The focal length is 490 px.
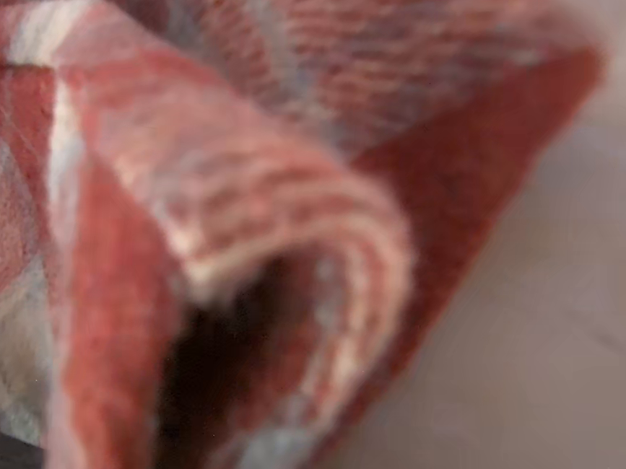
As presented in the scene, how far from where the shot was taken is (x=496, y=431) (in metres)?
0.077

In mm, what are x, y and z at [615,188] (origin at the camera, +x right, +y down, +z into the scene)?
(33, -5, 70)

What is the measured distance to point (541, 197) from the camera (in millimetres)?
74

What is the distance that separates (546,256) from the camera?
0.074 m

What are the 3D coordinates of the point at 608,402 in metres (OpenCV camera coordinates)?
(0.033, 0.019, 0.071)

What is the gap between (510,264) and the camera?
7.6 centimetres

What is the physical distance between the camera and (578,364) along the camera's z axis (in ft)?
0.238

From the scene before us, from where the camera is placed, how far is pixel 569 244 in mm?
73

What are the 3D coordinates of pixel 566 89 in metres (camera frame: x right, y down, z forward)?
(0.028, -0.016, 0.071)

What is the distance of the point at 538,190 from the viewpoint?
0.074 meters

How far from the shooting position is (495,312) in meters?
0.077

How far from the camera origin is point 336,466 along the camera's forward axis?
0.090 m
